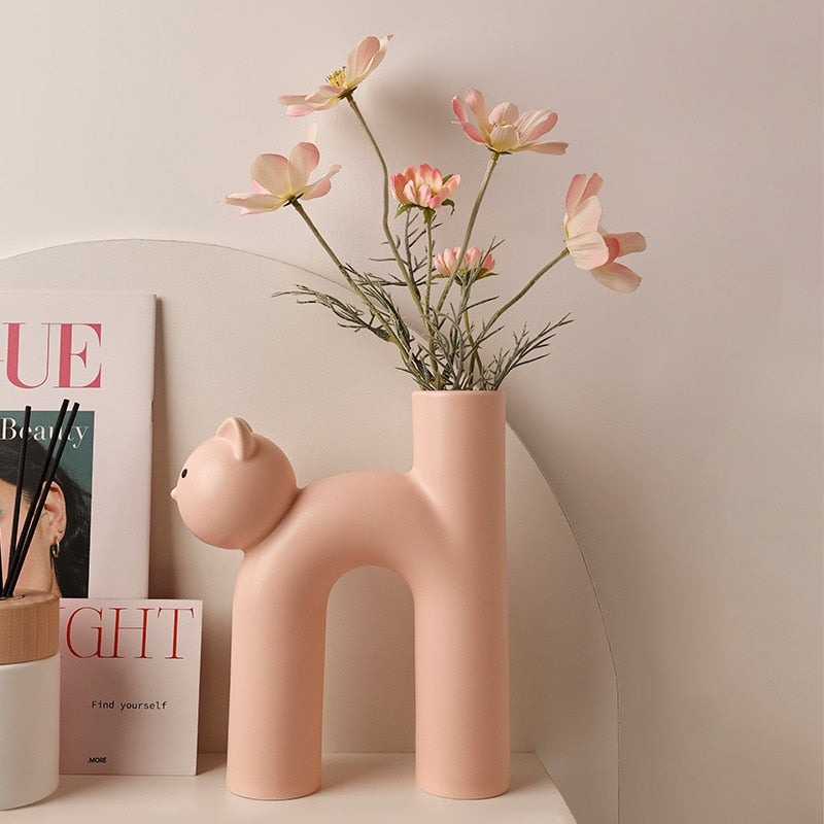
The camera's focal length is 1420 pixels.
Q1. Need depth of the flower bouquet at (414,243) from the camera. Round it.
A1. About 0.84 m.

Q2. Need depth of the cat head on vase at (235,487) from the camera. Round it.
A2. About 0.76 m.

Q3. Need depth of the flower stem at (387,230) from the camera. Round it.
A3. About 0.81 m.

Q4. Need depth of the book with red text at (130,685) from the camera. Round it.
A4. About 0.80 m.

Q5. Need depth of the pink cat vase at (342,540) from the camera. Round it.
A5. About 0.77 m.

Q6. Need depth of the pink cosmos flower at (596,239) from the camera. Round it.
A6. About 0.76 m.

